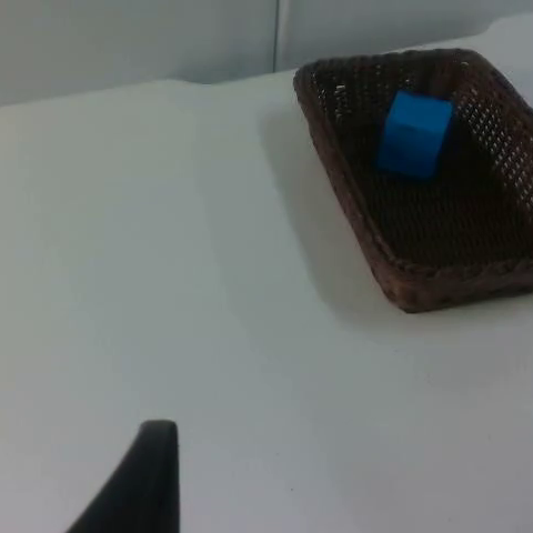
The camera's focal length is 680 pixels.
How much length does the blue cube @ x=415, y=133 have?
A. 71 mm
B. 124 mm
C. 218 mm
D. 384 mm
A
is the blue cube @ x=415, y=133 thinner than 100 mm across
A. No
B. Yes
B
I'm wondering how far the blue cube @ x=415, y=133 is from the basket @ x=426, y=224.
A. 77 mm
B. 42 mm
A
